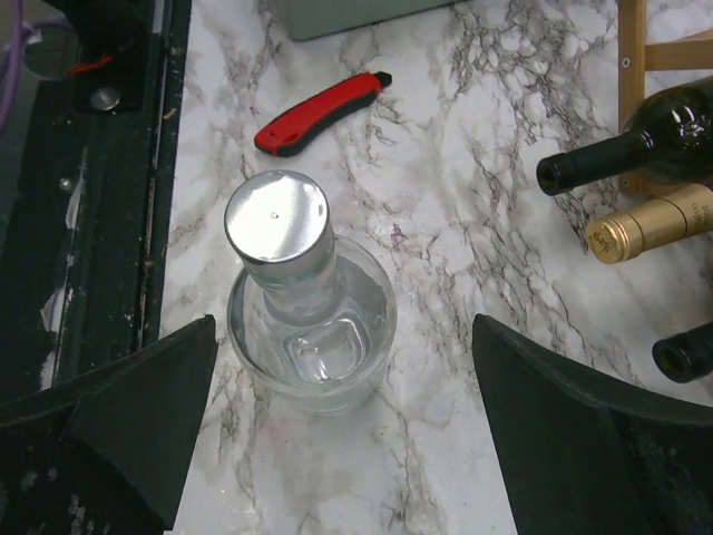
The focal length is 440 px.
Query: Suppose a hand passes sideways just in front of the lens, blocking the red box cutter at pixel (287, 134) later than the wine bottle at pixel (680, 214). From which side, right or left, did it enter? Return JSON.
Result: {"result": "right"}
Query: If you stood in front of the camera looking at it, would the wine rack at pixel (689, 52) be on your left? Return JSON.
Result: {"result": "yes"}
Query: Making a collage where they overlap and the real depth order is kept, which of the wine bottle at pixel (680, 214) or the red box cutter at pixel (287, 134) goes in front? Return JSON.
Result: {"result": "the wine bottle"}
Query: If the wine bottle at pixel (680, 214) is dragged toward the red box cutter at pixel (287, 134), which side of the wine bottle at pixel (680, 214) leads, left or right? Return JSON.
Result: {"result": "left"}
Query: Switching sharp focus from the red box cutter at pixel (287, 134) to the wine bottle at pixel (680, 214), should the focus distance move farther or nearer? Return JSON.
Result: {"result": "nearer"}
